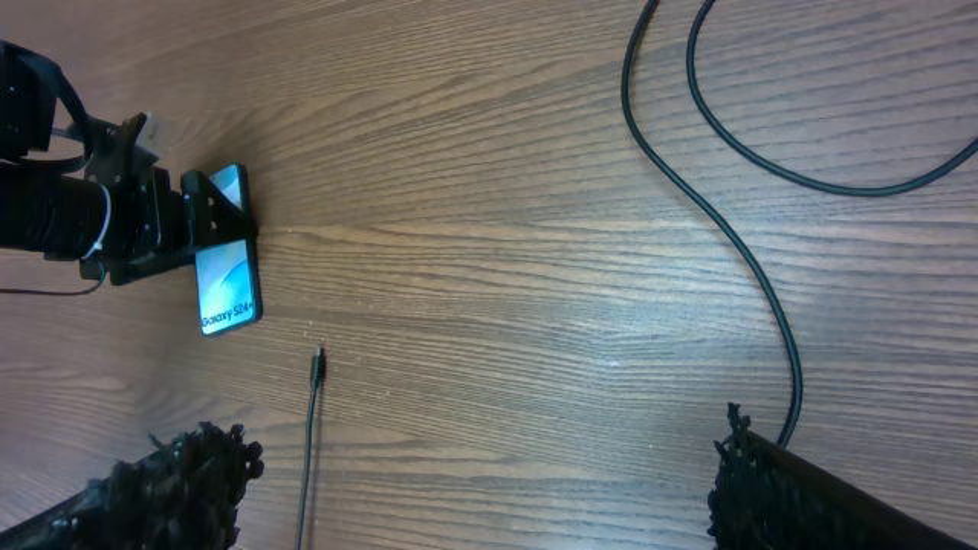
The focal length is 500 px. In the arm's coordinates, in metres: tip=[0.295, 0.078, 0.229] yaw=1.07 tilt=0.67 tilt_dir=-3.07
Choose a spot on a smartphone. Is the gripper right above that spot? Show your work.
Smartphone: pixel (229, 295)
Going straight down, the gripper lands at: (634, 369)
Offset right in the picture ≈ -0.361 m
Offset up in the picture ≈ 0.053 m
Picture right, in the arm's axes = (cos(yaw), sin(yaw)) = (cos(1.07), sin(1.07)) = (0.480, 0.877)
Picture up, in the arm's axes = (-sin(yaw), cos(yaw)) = (-0.877, 0.480)
Move = offset right × picture right + offset up × picture up = -0.361 × (0.480, 0.877) + 0.053 × (-0.877, 0.480) = (-0.220, -0.291) m
Goal = tip + move = (0.295, 0.078) + (-0.220, -0.291) = (0.075, -0.213) m
Length of the move = √((-0.220)² + (-0.291)²) = 0.365 m
Lined up (within 0.02 m)? 0.365 ≥ 0.02, so no
